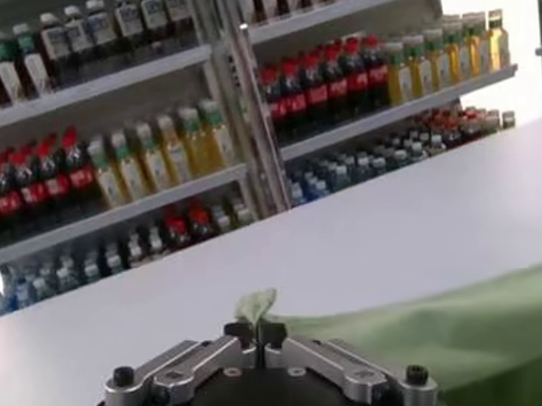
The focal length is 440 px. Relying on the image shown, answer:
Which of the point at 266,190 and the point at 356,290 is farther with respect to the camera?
the point at 266,190

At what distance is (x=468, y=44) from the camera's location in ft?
4.955

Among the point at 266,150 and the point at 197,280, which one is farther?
the point at 266,150

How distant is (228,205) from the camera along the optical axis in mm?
1510

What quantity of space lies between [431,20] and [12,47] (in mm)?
1392

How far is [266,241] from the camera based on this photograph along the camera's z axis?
0.582 m

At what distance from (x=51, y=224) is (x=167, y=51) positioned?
0.602m

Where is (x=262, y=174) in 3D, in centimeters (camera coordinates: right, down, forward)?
(-2.9, -8.1, 130.5)

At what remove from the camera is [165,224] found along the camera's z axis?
1.421 meters

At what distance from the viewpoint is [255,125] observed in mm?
1234

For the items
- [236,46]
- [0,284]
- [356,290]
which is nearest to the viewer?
[356,290]

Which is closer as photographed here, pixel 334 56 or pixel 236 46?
pixel 236 46

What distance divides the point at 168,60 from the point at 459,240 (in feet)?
3.232

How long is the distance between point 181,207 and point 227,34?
23.46 inches

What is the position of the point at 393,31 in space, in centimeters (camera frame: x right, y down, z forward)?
(46.9, -66.3, 179.0)

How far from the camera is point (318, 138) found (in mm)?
1397

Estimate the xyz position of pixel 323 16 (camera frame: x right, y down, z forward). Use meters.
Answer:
(0.153, -0.553, 1.357)

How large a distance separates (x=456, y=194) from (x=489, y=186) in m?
0.038

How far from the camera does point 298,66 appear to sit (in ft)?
4.677

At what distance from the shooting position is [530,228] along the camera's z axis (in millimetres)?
460

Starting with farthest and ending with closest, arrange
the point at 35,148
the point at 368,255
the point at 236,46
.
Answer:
the point at 35,148 > the point at 236,46 > the point at 368,255

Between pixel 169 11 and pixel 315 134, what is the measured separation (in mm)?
562

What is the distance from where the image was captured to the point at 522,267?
0.404 m
